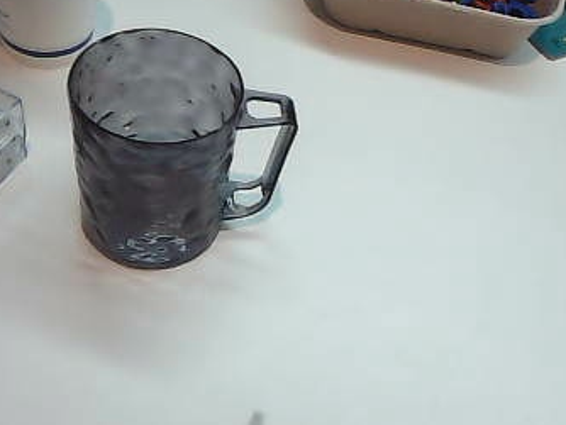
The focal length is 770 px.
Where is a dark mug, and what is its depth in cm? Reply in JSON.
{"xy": [158, 97], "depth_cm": 40.0}
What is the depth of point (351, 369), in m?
0.38
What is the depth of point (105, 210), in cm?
36.2
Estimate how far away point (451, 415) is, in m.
0.37
